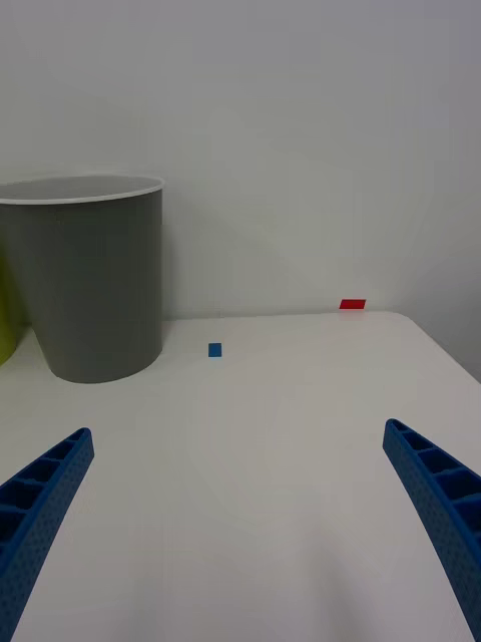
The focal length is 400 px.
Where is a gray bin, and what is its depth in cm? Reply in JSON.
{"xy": [87, 273], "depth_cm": 41.5}
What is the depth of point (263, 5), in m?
0.470
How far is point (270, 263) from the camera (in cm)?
63.1
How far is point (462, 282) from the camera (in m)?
0.681
